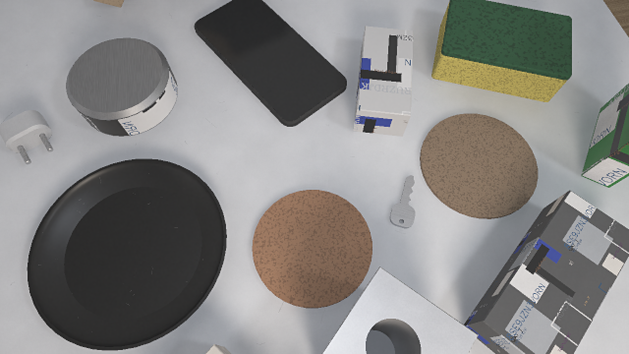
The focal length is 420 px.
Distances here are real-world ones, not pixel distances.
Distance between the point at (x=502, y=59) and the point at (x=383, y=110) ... 114 mm
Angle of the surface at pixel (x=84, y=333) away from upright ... 60 deg
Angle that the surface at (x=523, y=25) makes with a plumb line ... 90 deg
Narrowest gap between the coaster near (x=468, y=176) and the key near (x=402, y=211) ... 9 mm
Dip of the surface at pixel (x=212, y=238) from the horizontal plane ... 24 deg
